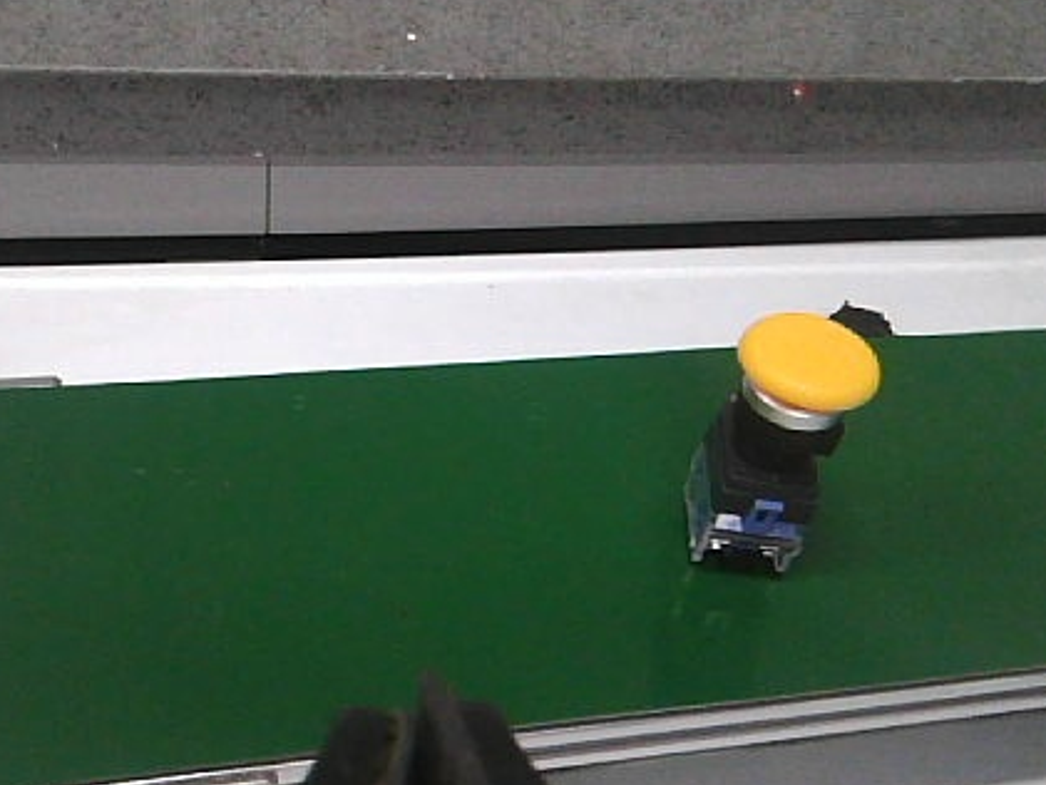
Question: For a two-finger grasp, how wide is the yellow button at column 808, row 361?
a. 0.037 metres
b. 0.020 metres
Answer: a

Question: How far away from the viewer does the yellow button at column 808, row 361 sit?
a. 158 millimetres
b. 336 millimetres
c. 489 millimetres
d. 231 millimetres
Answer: b

